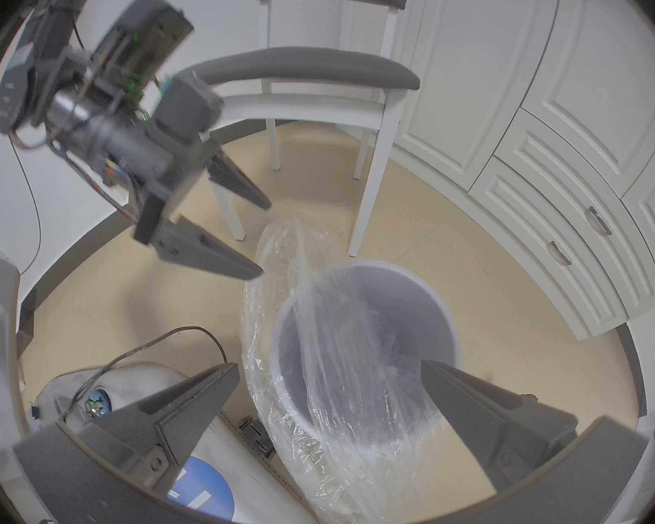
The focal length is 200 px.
Please report the distance between the lens and point (223,126). [centimeters] A rough figure will do.
=> Maybe 81 cm.
Please report the distance between the lens and point (362,191). [centimeters] A rough figure will do.
=> Maybe 72 cm.
Please report the distance between the lens and point (425,349). [centimeters] A rough figure will do.
=> Maybe 26 cm.
